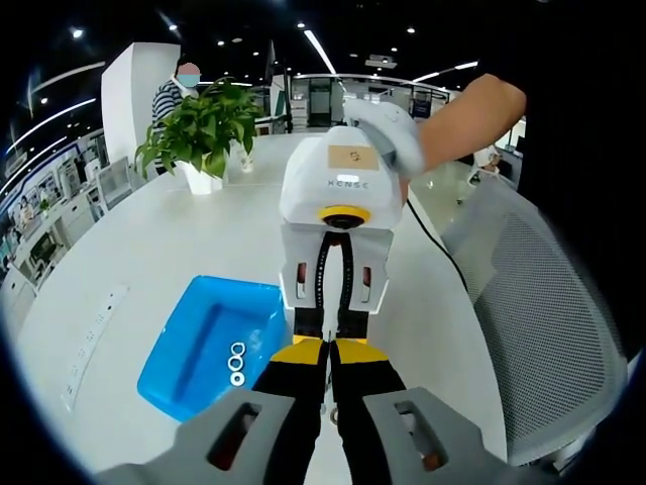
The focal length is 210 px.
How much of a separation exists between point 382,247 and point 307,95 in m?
6.630

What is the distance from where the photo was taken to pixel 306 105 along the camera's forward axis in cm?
532.8

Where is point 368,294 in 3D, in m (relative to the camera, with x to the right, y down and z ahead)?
(0.032, 0.039, 0.155)

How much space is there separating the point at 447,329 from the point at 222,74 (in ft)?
20.499

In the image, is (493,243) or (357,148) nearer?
(357,148)

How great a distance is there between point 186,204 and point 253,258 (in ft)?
1.217

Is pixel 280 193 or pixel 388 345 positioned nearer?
pixel 388 345

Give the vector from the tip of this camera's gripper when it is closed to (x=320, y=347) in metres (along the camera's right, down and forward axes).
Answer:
(-0.007, -0.004, -0.014)

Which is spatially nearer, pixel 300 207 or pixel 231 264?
pixel 300 207

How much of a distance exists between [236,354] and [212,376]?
41 mm

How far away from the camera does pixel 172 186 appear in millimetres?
677

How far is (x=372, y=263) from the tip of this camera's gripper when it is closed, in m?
0.068

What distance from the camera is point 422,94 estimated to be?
177.84 inches

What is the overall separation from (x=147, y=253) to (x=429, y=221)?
0.627 m

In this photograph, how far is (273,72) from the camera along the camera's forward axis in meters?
1.306

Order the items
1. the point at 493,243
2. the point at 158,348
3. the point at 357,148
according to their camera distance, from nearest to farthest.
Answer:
1. the point at 357,148
2. the point at 158,348
3. the point at 493,243

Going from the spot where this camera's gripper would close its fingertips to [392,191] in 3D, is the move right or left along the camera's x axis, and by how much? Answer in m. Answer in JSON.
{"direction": "right", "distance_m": 0.029}

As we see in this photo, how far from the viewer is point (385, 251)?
15.9 centimetres

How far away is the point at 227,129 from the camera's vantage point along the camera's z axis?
464 millimetres

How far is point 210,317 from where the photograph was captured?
23.4 centimetres

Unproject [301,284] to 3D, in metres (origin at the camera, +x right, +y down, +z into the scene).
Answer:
(-0.019, 0.031, 0.157)

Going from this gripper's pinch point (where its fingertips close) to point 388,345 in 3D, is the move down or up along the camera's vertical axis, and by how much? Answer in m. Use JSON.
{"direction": "down", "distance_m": 0.058}

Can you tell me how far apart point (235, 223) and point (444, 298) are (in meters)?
0.417

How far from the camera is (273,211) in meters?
0.468

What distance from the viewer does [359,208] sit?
102 mm

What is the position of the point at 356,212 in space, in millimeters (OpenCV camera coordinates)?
(15, -15, 105)

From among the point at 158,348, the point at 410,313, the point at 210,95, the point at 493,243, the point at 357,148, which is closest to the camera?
the point at 357,148
